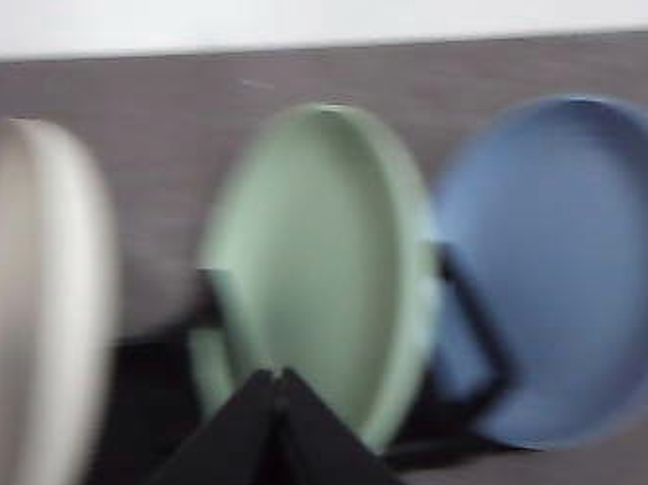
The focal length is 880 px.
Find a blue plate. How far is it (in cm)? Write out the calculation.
Position in the image: (573, 209)
Edges: (554, 97), (612, 431)
Size in the image = sqrt((612 - 554)^2 + (431 - 97)^2) = 339 px
Real size: about 19.1 cm
Depth = focal length * real size / size in the image = 880 * 19.1 / 339 = 49.6 cm
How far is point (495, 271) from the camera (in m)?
0.554
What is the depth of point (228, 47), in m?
0.789
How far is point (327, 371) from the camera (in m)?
0.450
